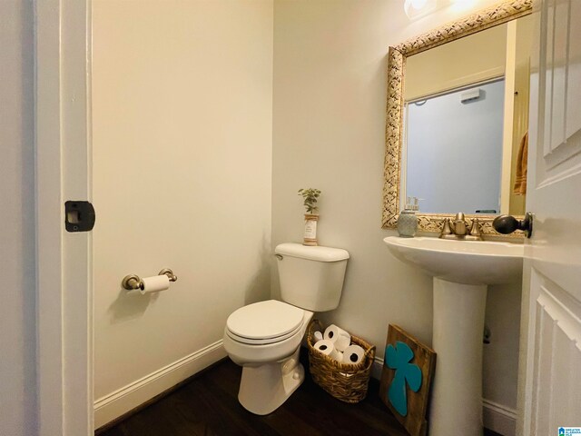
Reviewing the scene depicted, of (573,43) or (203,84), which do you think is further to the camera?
(203,84)

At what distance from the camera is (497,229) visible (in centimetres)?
61

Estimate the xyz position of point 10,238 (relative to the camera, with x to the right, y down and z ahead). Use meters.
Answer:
(-0.41, 0.03, 0.37)

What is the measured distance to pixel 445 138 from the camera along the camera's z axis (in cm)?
124

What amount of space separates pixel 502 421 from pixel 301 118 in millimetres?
1854

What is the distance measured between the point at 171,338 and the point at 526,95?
199 centimetres

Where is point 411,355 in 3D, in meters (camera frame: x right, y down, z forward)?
(0.55, 0.62, 1.14)

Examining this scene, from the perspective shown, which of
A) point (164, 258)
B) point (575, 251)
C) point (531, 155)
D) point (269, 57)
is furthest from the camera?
point (269, 57)

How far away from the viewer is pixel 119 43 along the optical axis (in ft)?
3.66

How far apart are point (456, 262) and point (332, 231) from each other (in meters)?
0.81

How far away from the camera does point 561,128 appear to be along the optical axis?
0.42 metres

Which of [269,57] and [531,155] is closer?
[531,155]

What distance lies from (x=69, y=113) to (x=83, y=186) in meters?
0.12

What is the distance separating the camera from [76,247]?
0.43 m

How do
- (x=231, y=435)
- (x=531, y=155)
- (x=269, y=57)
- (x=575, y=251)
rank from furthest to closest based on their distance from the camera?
(x=269, y=57)
(x=231, y=435)
(x=531, y=155)
(x=575, y=251)

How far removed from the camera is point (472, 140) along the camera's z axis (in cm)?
117

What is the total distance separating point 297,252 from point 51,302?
1163mm

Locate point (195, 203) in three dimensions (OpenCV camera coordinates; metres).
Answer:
(-0.54, -0.08, 1.43)

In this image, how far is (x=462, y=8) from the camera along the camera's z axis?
113cm

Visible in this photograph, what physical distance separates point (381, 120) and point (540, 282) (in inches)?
43.0

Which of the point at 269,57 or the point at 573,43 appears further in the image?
the point at 269,57

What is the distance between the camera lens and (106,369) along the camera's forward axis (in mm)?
1113

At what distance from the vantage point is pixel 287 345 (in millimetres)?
1144
